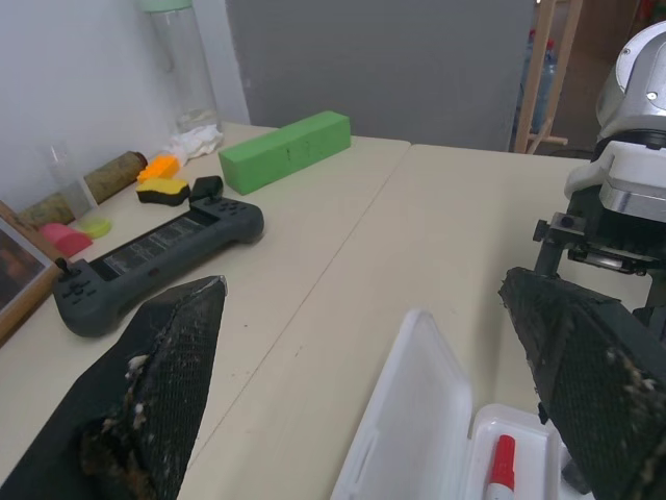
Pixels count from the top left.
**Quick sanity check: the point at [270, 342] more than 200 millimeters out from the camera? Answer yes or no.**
yes

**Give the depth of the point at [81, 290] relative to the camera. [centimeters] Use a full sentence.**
The point at [81, 290] has a depth from the camera of 36.0 centimeters.

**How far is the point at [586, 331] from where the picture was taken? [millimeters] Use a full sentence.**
Along the camera's viewing axis, the point at [586, 331] is 71 millimeters out.

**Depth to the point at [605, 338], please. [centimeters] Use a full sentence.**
In camera coordinates, the point at [605, 338] has a depth of 6.7 centimeters.

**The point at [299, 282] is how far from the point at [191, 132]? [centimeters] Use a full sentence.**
The real-world distance between the point at [191, 132] and the point at [299, 282] is approximately 40.8 centimeters.

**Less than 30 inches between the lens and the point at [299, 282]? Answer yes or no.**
yes

